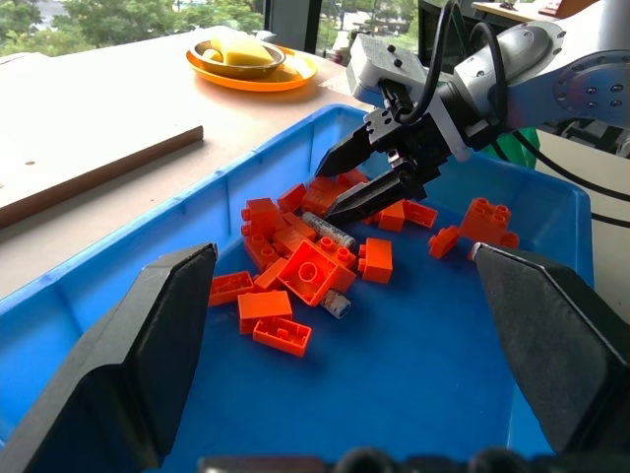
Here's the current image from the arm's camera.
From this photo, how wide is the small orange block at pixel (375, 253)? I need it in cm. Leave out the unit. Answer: 2.2
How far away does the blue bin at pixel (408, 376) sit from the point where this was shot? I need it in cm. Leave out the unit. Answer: 21.9
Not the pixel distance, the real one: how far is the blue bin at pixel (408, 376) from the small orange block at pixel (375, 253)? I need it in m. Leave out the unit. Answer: 0.086
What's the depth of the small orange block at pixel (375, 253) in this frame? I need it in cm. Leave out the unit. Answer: 27.2
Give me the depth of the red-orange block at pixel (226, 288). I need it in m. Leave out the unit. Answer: 0.236
